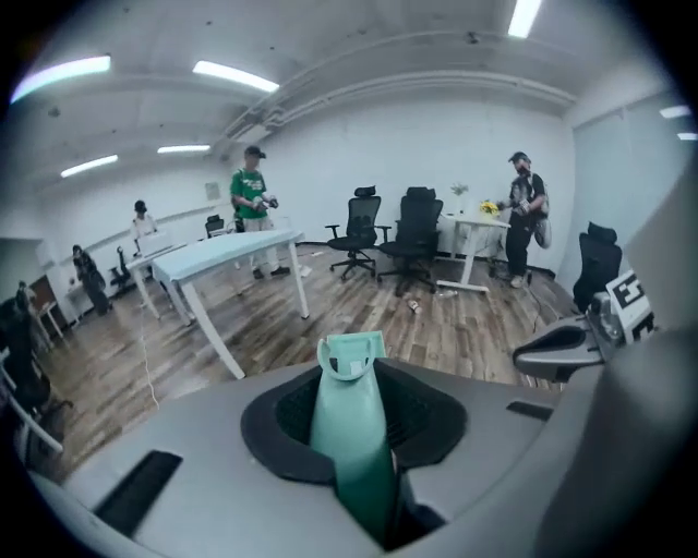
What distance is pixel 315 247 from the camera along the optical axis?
139.91 inches

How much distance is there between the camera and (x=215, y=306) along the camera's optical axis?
1.581 m

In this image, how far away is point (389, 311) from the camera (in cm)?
141.3

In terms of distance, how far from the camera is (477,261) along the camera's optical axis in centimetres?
241.1

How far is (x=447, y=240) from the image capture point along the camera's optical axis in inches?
98.93

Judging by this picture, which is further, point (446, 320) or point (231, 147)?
point (231, 147)

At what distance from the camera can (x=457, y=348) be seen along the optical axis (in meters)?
0.965

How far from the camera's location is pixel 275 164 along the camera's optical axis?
3311 millimetres

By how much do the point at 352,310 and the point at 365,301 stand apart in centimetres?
18.5

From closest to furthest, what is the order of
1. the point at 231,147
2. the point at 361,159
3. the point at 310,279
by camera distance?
1. the point at 310,279
2. the point at 361,159
3. the point at 231,147

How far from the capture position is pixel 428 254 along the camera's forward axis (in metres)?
1.413

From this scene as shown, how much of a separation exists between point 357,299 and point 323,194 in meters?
2.565

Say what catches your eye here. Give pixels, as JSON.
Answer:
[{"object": "green handle", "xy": [350, 436]}]

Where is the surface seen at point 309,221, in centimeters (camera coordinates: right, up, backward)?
(-93.2, 131.4, -360.5)

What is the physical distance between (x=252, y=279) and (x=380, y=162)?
2798 mm

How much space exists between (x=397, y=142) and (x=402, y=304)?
2582 mm

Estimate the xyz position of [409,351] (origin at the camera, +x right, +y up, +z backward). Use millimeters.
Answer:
(397, -485, -1003)

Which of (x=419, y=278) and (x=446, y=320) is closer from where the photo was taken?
(x=446, y=320)
